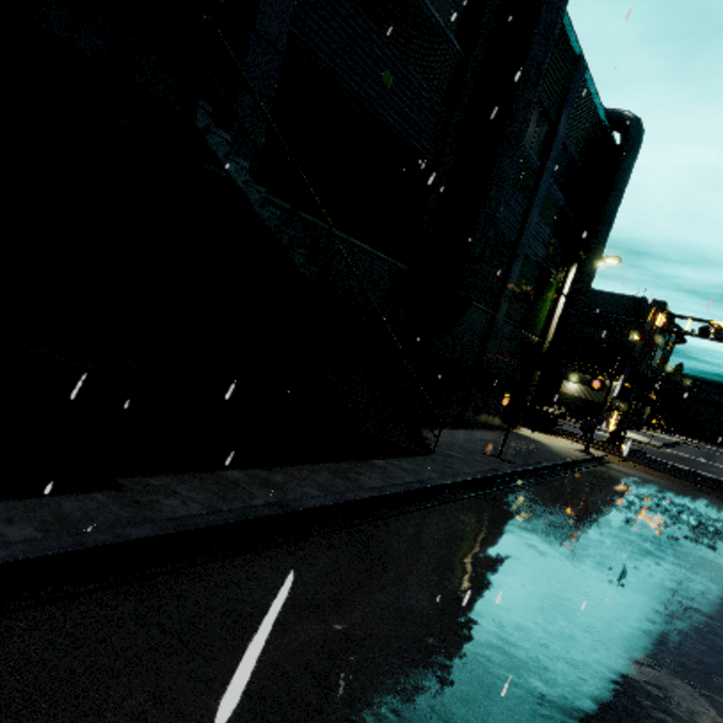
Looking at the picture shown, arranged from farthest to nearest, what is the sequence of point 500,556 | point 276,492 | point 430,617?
point 500,556, point 276,492, point 430,617

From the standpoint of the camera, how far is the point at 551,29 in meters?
18.3

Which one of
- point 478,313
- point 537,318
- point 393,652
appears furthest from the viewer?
point 537,318

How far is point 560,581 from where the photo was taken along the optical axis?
30.9 feet

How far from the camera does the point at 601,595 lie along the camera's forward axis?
367 inches

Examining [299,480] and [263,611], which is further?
[299,480]

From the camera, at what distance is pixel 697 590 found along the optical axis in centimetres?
1130

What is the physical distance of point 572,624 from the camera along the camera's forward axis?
777 cm

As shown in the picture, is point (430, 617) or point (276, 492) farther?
point (276, 492)

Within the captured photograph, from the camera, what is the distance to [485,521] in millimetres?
11886

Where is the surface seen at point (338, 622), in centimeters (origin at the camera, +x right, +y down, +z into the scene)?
(-26, 286, 586)

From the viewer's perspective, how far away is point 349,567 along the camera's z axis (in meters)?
7.41

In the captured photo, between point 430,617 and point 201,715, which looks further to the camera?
point 430,617

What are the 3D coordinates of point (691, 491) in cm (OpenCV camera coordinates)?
(1569, 649, 2848)

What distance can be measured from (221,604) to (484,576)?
182 inches

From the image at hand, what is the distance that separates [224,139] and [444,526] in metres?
7.49

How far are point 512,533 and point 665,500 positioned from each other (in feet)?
47.0

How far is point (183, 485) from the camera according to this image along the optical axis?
791 centimetres

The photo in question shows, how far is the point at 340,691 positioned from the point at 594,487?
18.3m

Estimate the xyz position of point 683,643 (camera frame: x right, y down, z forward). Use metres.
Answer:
(4.61, 4.14, 8.26)

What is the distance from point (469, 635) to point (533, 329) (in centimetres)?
2493

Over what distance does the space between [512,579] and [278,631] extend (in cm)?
479

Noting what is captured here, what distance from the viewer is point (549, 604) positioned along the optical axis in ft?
27.0
